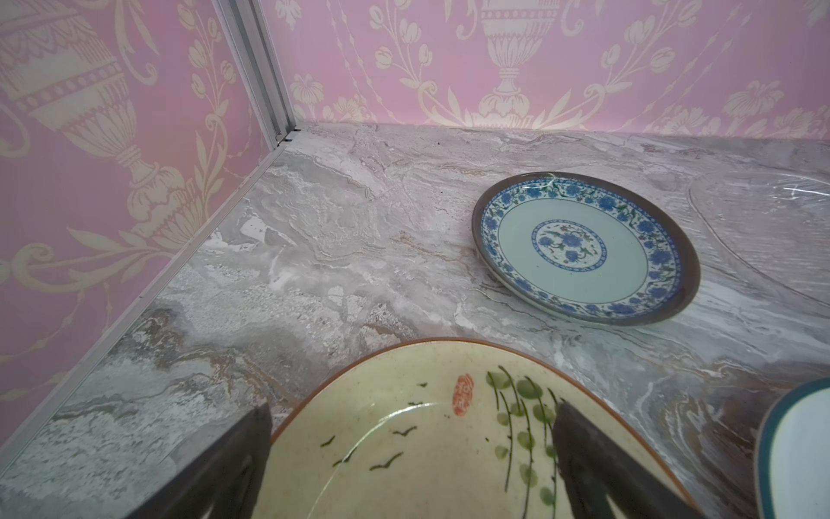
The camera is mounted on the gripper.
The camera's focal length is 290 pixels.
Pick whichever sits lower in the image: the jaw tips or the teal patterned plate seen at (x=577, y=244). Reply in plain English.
In the image, the jaw tips appear lower than the teal patterned plate seen at (x=577, y=244).
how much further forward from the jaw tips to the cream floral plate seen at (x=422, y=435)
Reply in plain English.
The cream floral plate seen at (x=422, y=435) lies ahead of the gripper tips, along the gripper axis, by 28 mm.
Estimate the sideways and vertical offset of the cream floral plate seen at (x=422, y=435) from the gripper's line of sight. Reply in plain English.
In the wrist camera view, aligning the jaws with the cream floral plate seen at (x=422, y=435) takes a move of 5 mm right and 50 mm down.
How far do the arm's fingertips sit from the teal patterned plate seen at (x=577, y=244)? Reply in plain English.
Distance from the fingertips to the teal patterned plate seen at (x=577, y=244): 196 mm.
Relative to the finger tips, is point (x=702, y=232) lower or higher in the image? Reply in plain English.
In the image, point (x=702, y=232) appears higher than the finger tips.
